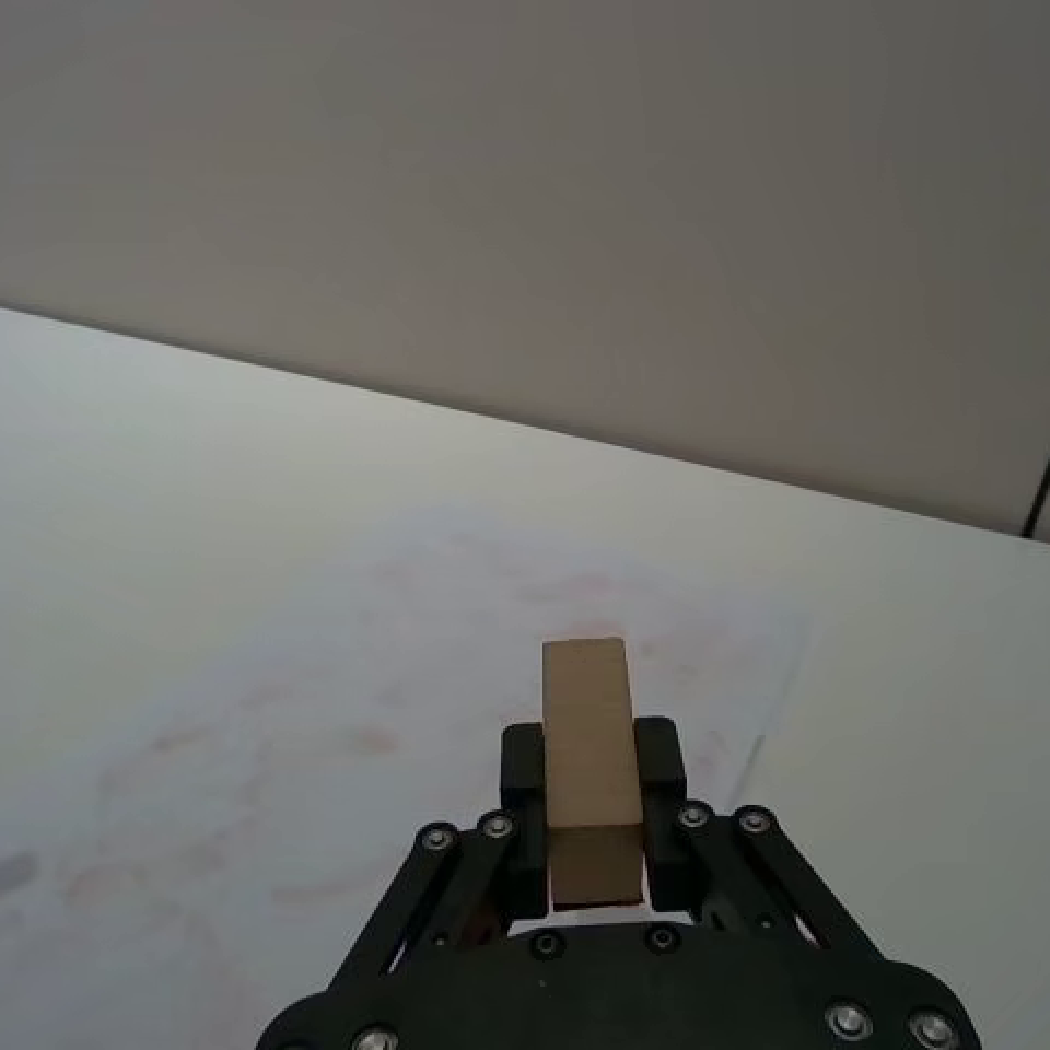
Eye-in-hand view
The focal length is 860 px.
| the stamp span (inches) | 2.1 |
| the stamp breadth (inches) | 0.7 |
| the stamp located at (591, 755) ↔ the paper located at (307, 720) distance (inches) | 6.9 |
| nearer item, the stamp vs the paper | stamp |
